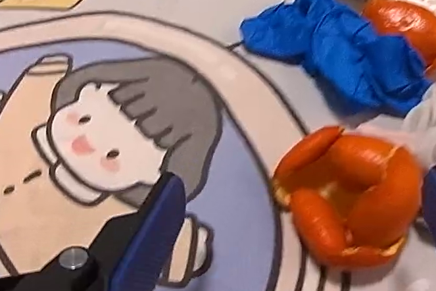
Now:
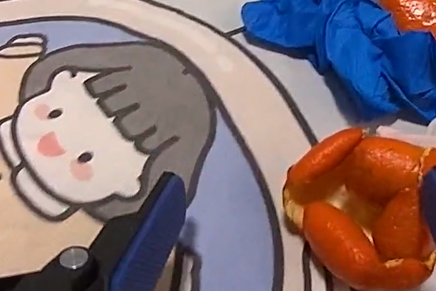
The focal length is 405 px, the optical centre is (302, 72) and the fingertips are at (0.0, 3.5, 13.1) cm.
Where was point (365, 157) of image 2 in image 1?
[342, 152]
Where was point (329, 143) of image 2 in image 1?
[310, 140]
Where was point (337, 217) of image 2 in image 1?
[319, 203]
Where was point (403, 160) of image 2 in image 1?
[376, 155]
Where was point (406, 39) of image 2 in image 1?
[382, 43]
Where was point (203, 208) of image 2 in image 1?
[214, 191]
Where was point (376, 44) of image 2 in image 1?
[357, 49]
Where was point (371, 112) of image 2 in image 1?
[356, 107]
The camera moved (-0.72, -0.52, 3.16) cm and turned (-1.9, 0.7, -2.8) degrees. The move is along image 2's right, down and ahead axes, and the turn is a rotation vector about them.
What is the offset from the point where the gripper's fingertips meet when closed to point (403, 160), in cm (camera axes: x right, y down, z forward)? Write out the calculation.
Match in image 1: (376, 155)
Lens distortion: small
Corrected for the turn = (376, 155) rotated by (1.9, -0.7, 2.8) degrees = (367, 144)
Shift in x = 367 - 403 = -36 px
Pixels from centre = 367 - 302 = 65 px
Depth = (focal length × move right - pixels from centre × move ahead) / shift = (405 × (-0.72) - 65 × 3.16) / (-36) = (-291.6 - 205.4) / (-36) = -497 / (-36) = 13.8 cm
Right of the camera ≈ 3.6 cm
Down from the camera ≈ 3.1 cm
Offset = (right, down, depth) - fingertips = (3.6, 3.1, 13.8) - (0.0, 3.5, 13.1) = (3.6, -0.4, 0.7) cm
Would the fingertips close on that exact spot? maybe
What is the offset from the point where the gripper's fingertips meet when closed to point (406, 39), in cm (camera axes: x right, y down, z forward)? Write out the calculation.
Match in image 1: (382, 43)
Lens distortion: small
Corrected for the turn = (382, 43) rotated by (1.9, -0.7, 2.8) degrees = (379, 33)
Shift in x = 379 - 406 = -27 px
Pixels from centre = 379 - 302 = 77 px
Depth = (focal length × move right - pixels from centre × move ahead) / shift = (405 × (-0.72) - 77 × 3.16) / (-27) = (-291.6 - 243.32) / (-27) = -534.92 / (-27) = 19.8 cm
Right of the camera = (x - centre x) × depth / focal length = (406 - 302) × 19.8 / 405 = 5.1 cm
Down from the camera = (y - centre y) × depth / focal length = (39 - 72) × 19.8 / 405 = -1.6 cm
Offset = (right, down, depth) - fingertips = (5.1, -1.6, 19.8) - (0.0, 3.5, 13.1) = (5.1, -5.1, 6.7) cm
Would the fingertips close on that exact spot? no
